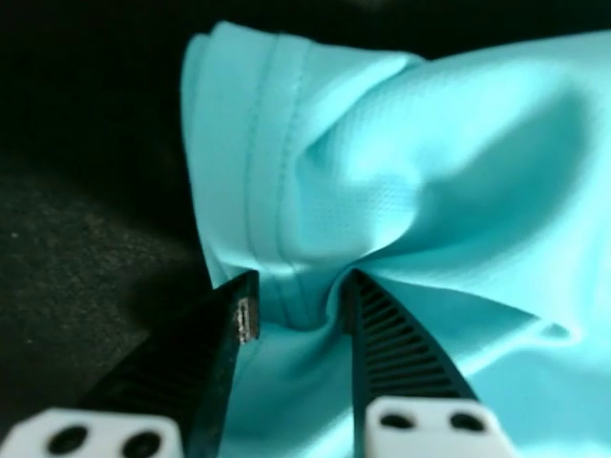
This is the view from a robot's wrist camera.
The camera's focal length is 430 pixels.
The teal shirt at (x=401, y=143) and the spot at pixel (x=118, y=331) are 0.114 meters apart.
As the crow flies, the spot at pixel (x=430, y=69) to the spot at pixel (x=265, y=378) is 0.105 meters.
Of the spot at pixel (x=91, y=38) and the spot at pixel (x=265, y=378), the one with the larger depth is the spot at pixel (x=265, y=378).
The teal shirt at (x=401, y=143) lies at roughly 0.119 meters from the camera.
